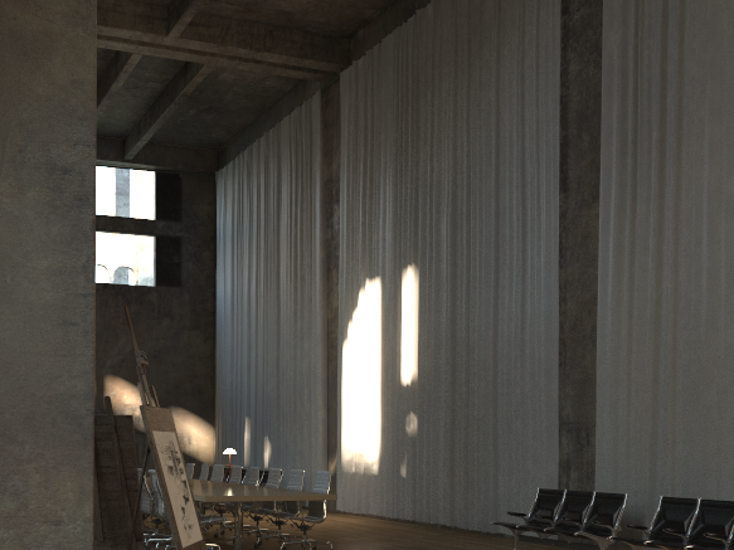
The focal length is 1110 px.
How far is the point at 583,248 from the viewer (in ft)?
48.4

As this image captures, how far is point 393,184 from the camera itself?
19903mm

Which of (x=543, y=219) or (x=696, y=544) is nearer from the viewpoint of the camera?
(x=696, y=544)

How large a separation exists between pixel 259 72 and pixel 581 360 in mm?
11143

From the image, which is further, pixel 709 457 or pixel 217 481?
pixel 217 481

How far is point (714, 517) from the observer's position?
10597 mm

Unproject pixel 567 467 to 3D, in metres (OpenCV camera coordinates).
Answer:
(2.69, 2.56, 14.61)

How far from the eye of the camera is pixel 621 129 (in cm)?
1398

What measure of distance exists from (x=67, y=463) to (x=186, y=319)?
24.8 meters

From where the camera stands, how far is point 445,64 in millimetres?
18539

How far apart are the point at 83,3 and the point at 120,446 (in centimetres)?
315

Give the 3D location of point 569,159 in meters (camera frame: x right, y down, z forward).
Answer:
(2.72, -1.52, 15.25)

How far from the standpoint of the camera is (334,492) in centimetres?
2203

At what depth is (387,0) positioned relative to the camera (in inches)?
825

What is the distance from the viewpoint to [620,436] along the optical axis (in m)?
13.4

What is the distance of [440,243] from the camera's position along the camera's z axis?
59.8 feet

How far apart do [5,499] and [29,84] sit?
7.05 feet

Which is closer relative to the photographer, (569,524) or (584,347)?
(569,524)

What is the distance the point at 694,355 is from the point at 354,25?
12.0 m

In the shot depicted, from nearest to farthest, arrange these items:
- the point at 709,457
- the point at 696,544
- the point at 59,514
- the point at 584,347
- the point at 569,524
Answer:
the point at 59,514 < the point at 696,544 < the point at 709,457 < the point at 569,524 < the point at 584,347

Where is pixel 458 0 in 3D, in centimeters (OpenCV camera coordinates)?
(145, -422, 1824)

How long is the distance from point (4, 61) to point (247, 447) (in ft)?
70.4

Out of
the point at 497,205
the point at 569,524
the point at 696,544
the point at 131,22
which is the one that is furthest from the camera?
the point at 131,22
